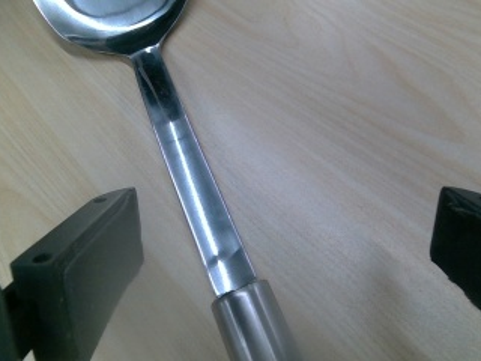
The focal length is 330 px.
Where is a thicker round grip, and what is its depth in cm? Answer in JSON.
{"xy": [254, 322], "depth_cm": 12.0}
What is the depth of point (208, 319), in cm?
12.7
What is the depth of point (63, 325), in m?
0.06
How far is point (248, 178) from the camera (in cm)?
14.9
